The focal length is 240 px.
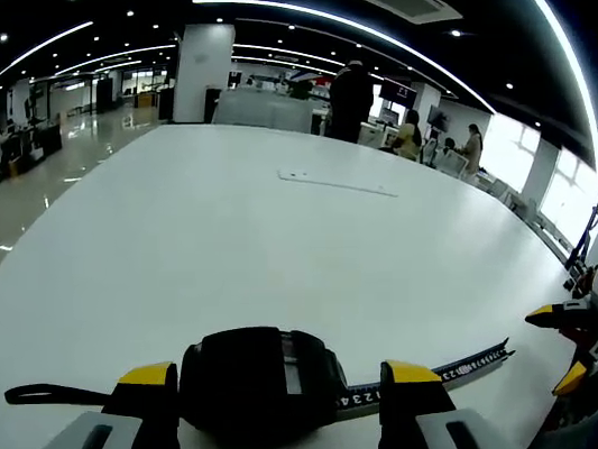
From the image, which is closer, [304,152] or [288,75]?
[304,152]

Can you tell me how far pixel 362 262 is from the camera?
29.4 centimetres

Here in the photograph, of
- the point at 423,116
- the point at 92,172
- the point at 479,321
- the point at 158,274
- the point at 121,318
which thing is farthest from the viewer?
the point at 423,116

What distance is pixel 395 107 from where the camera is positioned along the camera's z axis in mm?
3717

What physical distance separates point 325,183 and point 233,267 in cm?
32.2

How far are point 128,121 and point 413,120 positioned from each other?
5064mm

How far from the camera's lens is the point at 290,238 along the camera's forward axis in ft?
1.00

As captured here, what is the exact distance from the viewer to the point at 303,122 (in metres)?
1.07

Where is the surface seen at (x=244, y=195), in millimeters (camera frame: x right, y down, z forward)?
(-90, -48, 381)

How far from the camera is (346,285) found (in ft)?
0.82

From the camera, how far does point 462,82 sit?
395.5 centimetres

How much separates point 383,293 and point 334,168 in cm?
43.2

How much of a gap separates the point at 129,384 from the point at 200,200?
0.31 m

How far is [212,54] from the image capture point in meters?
4.22

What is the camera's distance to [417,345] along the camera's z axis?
0.639 ft

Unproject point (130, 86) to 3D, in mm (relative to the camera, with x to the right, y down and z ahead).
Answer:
(-4115, -3608, 4105)

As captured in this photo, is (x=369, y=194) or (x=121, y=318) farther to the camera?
(x=369, y=194)
